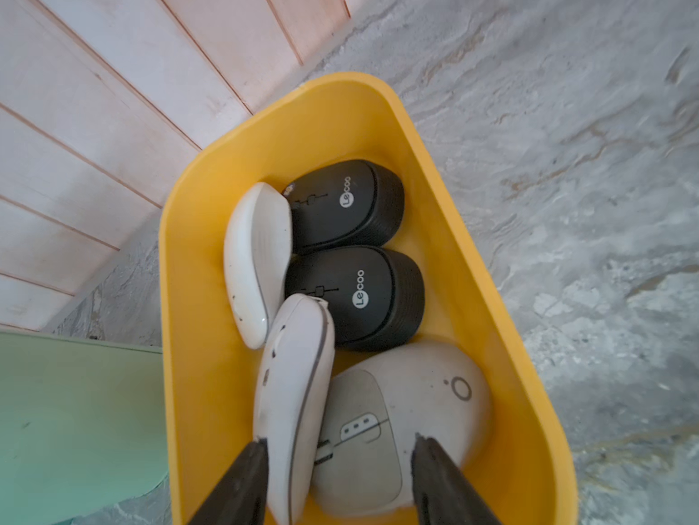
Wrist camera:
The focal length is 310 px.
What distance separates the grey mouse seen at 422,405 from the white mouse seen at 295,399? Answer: 5.5 cm
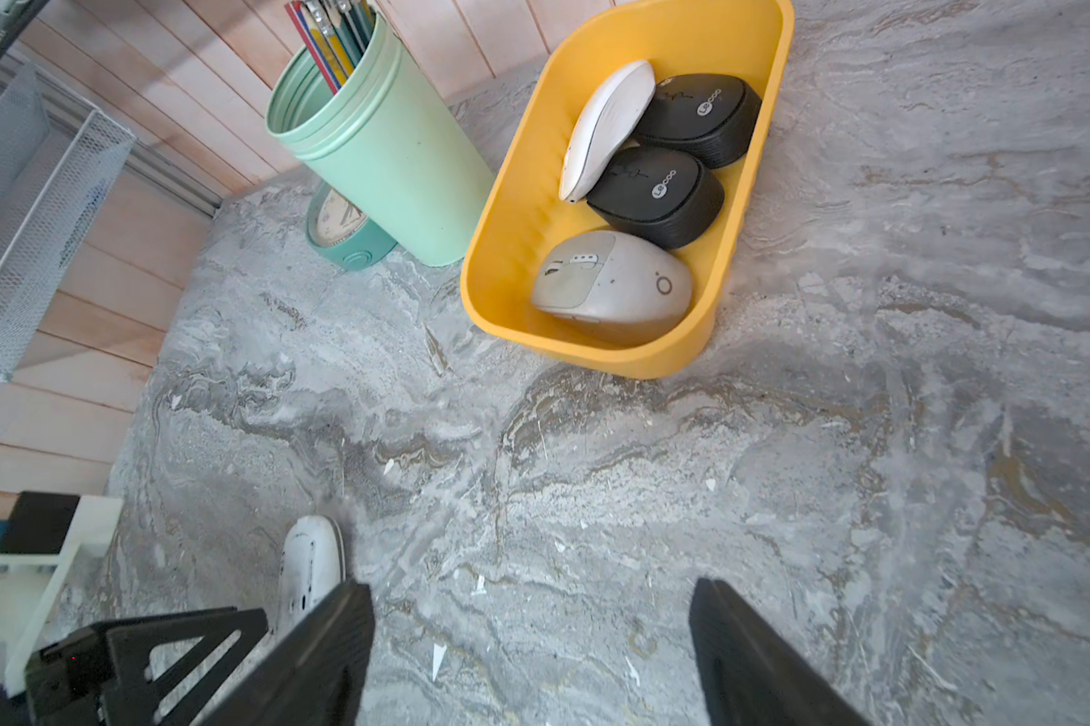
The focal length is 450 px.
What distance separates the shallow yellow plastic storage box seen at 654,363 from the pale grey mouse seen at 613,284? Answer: 5.8 cm
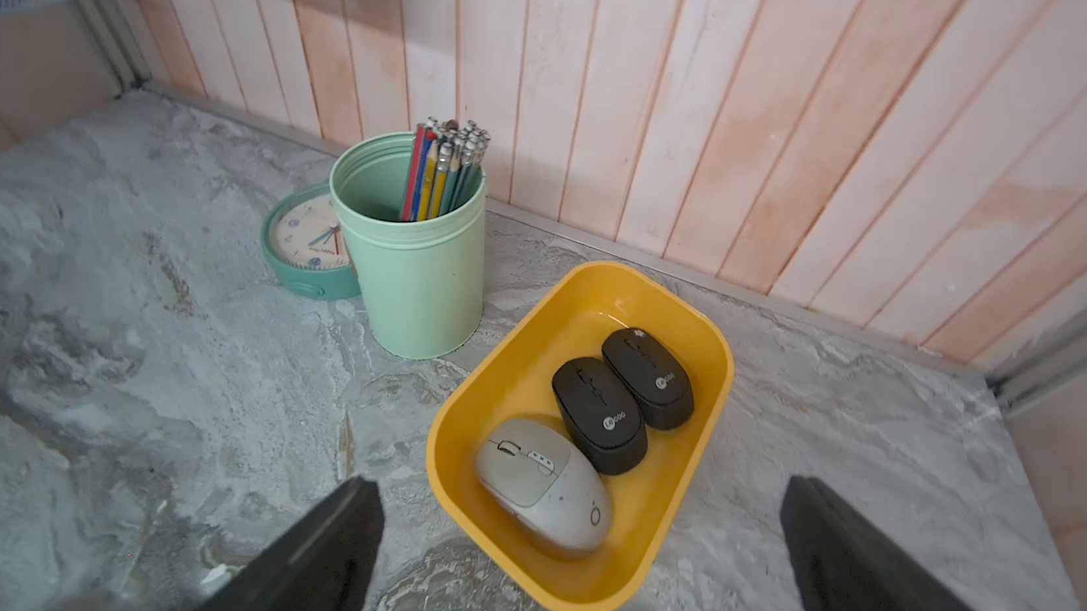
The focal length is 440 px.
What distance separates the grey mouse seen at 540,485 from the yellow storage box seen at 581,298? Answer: 17.1 cm
